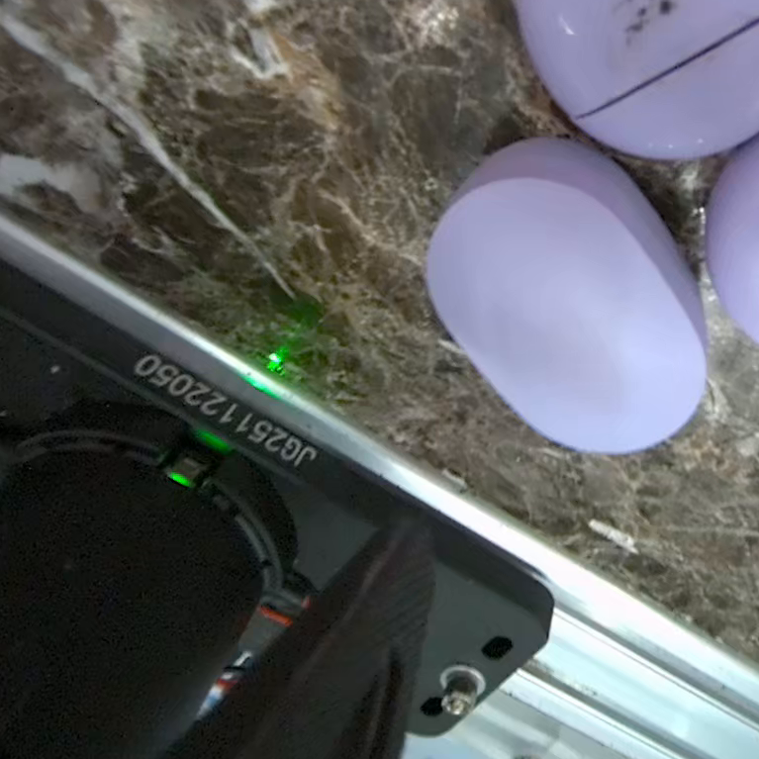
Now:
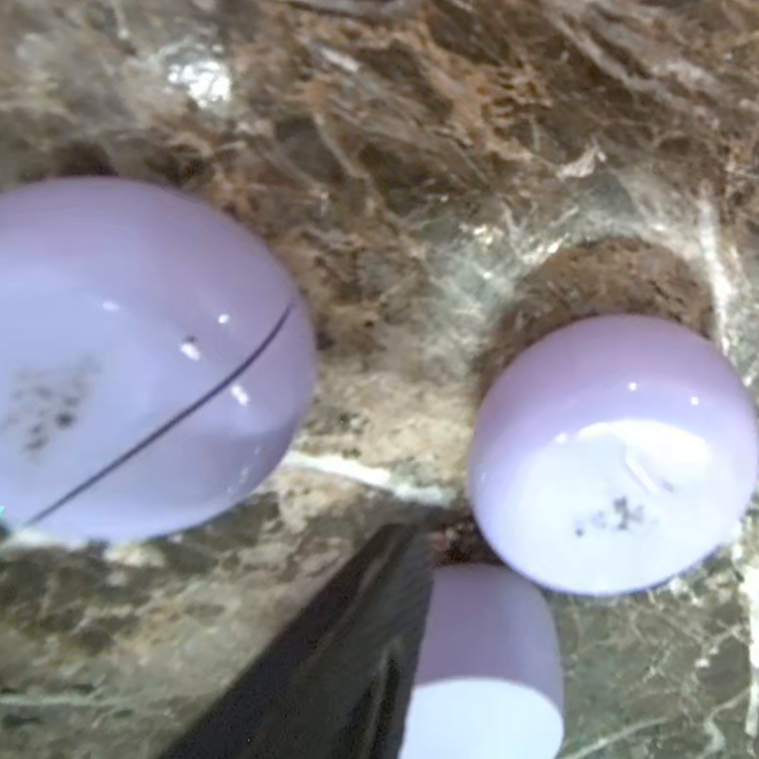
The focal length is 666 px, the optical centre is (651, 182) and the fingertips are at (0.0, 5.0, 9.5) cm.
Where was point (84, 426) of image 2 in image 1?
[677, 16]
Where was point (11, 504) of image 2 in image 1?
[594, 83]
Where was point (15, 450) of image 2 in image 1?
[619, 29]
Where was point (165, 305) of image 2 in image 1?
out of view
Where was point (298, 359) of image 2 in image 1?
out of view
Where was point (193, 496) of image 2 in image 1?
[725, 114]
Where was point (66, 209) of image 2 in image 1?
out of view
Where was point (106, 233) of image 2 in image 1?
out of view
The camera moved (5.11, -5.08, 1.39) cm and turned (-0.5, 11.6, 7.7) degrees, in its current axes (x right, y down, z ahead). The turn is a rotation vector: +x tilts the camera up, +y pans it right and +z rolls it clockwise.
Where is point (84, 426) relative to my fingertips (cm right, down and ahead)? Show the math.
Match in image 1: (677, 16)
Lens distortion: small
Without the rotation = (677, 16) rotated by (0.5, -11.6, -7.7) degrees = (518, 14)
Shift in x = 518 − 84 = 434 px
Pixels from centre = 518 − 651 = -133 px
Depth = (focal length × move right − pixels from centre × move ahead) ÷ shift = (666 × 5.11 − (-133) × 1.39) ÷ 434 = (3403.26 − (-184.87)) ÷ 434 = 3588.13 ÷ 434 = 8.3 cm
Right of the camera ≈ -7.0 cm
Down from the camera ≈ 2.8 cm
Offset = (right, down, depth) − fingertips = (-7.0, 2.8, 8.3) − (0.0, 5.0, 9.5) = (-7.0, -2.2, -1.2) cm
Between the fingers? no
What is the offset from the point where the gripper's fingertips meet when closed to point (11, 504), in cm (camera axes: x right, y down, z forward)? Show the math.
Match in image 1: (594, 83)
Lens distortion: small
Without the rotation = (594, 83) rotated by (0.5, -11.6, -7.7) degrees = (440, 91)
Shift in x = 440 − 11 = 429 px
Pixels from centre = 440 − 651 = -211 px
Depth = (focal length × move right − pixels from centre × move ahead) ÷ shift = (666 × 5.11 − (-211) × 1.39) ÷ 429 = (3403.26 − (-293.29)) ÷ 429 = 3696.55 ÷ 429 = 8.6 cm
Right of the camera ≈ -8.3 cm
Down from the camera ≈ 3.9 cm
Offset = (right, down, depth) − fingertips = (-8.3, 3.9, 8.6) − (0.0, 5.0, 9.5) = (-8.3, -1.1, -0.9) cm
Between the fingers? no
